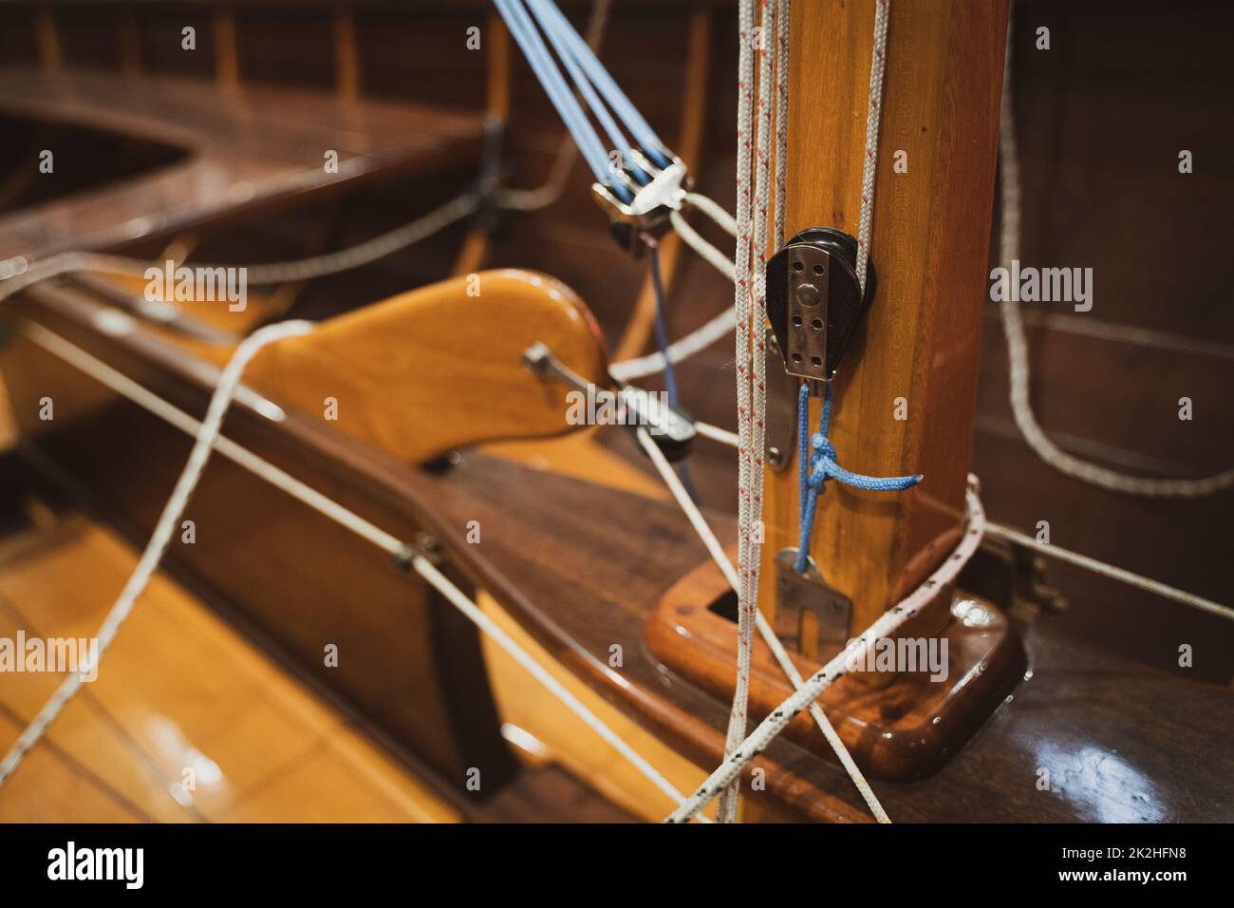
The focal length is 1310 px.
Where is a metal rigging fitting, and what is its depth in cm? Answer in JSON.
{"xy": [645, 200], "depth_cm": 68.2}
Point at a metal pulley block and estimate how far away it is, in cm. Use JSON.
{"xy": [815, 300], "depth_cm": 60.3}
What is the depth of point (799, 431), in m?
0.649
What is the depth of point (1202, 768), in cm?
66.3
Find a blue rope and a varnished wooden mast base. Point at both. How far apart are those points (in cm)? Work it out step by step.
Blue rope: at (827, 471), depth ≈ 64.1 cm
Varnished wooden mast base: at (850, 702), depth ≈ 68.8 cm
Offset across the image ≈ 12.4 cm
Depth offset = 68.8 − 64.1 = 4.7 cm
Straight-line distance = √(offset across the image² + depth offset²) = √(12.4² + 4.7²) = 13.3 cm
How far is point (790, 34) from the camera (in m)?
0.593
